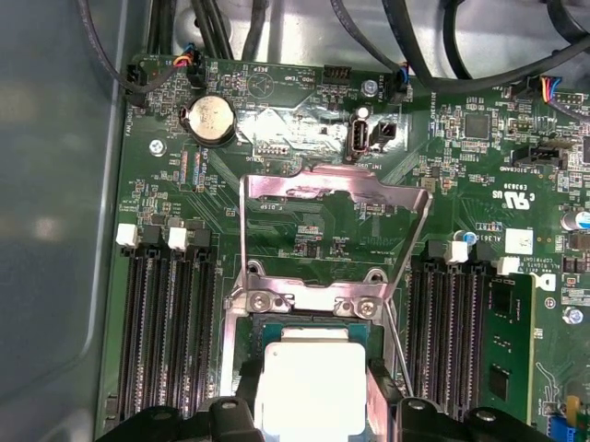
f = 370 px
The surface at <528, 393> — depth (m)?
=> 0.132 meters
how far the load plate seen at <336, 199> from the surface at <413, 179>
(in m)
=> 0.037 meters
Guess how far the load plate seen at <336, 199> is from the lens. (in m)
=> 0.166 meters
